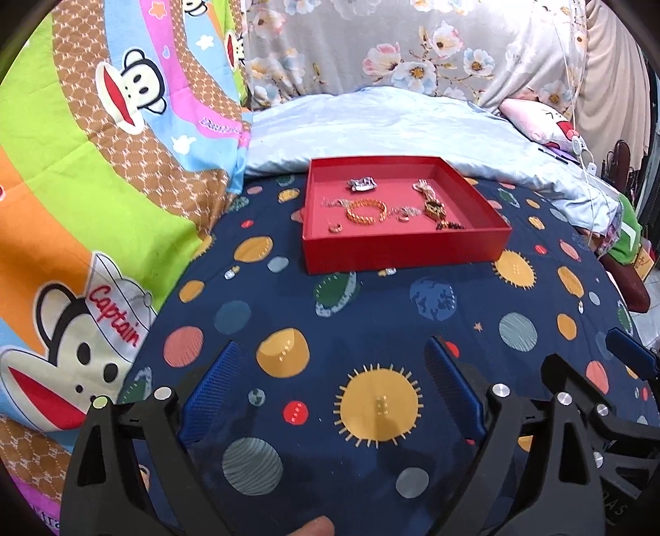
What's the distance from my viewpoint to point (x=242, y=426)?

16.1 centimeters

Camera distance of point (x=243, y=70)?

75.5 centimeters

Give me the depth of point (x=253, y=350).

21.2 centimeters

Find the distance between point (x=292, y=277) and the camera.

27.6 centimeters

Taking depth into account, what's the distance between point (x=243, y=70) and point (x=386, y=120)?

63.9 centimeters

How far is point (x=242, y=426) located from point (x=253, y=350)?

7.1 centimeters

